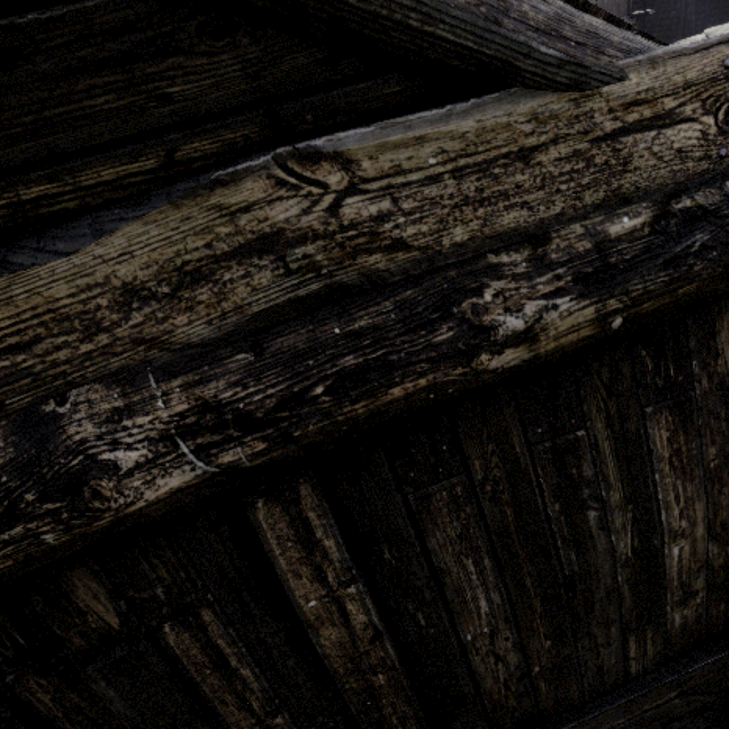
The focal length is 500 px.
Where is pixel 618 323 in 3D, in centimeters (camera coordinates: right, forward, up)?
(80, 159, 14)

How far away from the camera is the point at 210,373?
1.33 metres

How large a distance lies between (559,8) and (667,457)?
64.5 inches

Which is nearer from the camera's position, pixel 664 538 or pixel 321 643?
pixel 321 643

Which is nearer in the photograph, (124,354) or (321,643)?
(124,354)

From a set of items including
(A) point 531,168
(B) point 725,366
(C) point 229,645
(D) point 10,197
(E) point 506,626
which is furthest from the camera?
(E) point 506,626

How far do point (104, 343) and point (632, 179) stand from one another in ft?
5.22

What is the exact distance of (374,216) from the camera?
134 centimetres

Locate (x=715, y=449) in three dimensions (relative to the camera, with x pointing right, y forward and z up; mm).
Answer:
(1423, 2073, -338)

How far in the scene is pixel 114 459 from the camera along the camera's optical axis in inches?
50.5

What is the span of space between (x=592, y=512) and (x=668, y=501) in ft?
1.22

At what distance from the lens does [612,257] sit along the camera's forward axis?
4.91ft

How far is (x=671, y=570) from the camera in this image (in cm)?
231

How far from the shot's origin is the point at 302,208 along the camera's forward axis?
1.29 m

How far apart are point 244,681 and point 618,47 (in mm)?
2423

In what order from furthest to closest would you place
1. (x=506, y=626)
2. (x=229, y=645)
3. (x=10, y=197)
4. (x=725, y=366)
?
1. (x=506, y=626)
2. (x=725, y=366)
3. (x=229, y=645)
4. (x=10, y=197)

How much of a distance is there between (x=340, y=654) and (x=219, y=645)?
1.39 feet

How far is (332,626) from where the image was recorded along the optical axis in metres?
1.79

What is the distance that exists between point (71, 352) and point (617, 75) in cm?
168

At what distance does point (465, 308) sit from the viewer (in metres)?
1.43

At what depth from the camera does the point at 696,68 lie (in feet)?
4.78

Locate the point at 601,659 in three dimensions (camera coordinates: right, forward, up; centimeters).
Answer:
(112, 248, -138)

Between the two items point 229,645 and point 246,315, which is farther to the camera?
point 229,645
